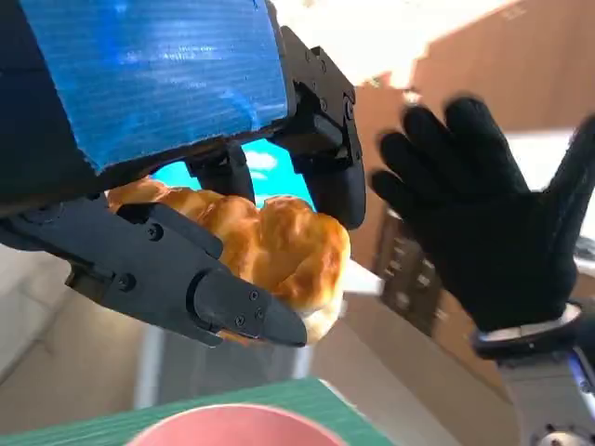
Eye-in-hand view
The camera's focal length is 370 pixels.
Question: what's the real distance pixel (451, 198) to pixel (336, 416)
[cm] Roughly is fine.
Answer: ~39 cm

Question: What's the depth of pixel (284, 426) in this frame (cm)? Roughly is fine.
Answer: ~32 cm

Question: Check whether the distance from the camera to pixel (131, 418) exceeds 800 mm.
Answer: no

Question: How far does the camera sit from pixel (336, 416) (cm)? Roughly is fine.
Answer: ~50 cm

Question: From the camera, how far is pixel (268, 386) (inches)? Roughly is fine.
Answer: ~21 in

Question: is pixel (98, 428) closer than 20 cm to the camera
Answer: no

